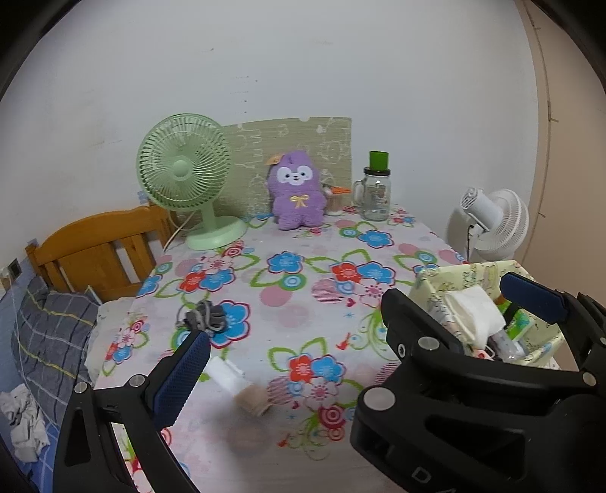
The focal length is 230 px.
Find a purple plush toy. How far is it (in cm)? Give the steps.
Position in the image: (293, 180)
Endpoints: (272, 195), (320, 186)
Span in the image = √((320 − 272)² + (195 − 186)²) = 49 px
Real span ≈ 12.7 cm
Depth = focal length × real span / span in the image = 230 × 12.7 / 49 = 59.6 cm
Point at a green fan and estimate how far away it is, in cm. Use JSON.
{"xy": [184, 161], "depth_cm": 37.6}
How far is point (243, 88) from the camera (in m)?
0.491
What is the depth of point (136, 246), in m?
0.641
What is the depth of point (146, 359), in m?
0.265
